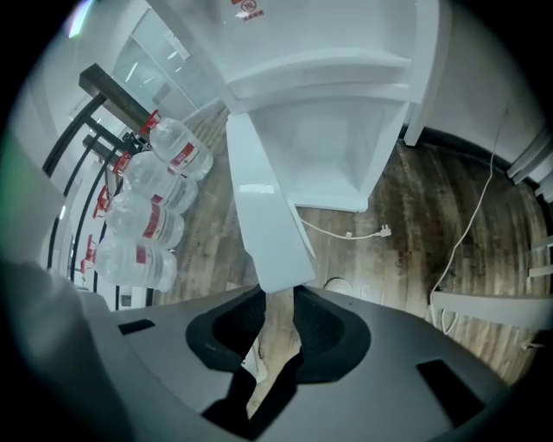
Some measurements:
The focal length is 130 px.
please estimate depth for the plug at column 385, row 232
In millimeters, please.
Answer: 367
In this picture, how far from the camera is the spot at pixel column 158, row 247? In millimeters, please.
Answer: 608
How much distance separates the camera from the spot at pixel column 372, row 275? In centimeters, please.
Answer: 35
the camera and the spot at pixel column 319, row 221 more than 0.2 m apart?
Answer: Yes.
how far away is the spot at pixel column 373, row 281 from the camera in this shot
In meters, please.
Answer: 0.34
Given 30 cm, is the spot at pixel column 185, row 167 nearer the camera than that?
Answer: No.
